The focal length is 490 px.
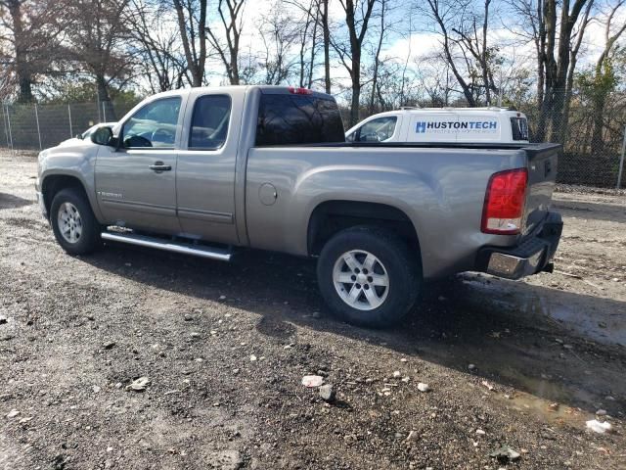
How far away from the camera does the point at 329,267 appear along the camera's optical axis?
432cm

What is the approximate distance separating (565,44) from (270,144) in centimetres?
1531

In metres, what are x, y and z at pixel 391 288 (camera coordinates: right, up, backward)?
(0.64, -0.43, -4.03)

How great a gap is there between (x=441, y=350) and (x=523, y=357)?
616 mm

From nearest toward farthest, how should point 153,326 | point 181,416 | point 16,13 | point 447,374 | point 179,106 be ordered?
point 181,416 < point 447,374 < point 153,326 < point 179,106 < point 16,13

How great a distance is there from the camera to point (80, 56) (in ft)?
78.8

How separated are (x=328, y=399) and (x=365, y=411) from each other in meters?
0.25

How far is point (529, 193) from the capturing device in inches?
144

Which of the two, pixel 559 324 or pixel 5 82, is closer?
pixel 559 324

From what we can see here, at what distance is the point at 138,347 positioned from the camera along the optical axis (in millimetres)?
3803

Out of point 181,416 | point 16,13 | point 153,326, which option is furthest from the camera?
point 16,13

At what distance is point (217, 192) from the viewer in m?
4.78

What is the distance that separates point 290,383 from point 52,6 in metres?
27.4

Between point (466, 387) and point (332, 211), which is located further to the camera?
point (332, 211)

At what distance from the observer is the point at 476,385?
11.0 ft

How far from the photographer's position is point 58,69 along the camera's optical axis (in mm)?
26688

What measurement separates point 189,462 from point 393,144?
12.0 ft

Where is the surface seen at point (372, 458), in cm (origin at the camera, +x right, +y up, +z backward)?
(31, -117, -258)

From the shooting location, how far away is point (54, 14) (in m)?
24.3

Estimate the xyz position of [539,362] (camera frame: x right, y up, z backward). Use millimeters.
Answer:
(1709, -963, -3732)

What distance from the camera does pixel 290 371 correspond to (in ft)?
11.4

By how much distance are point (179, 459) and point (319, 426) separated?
788mm

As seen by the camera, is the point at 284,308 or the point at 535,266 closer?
the point at 535,266
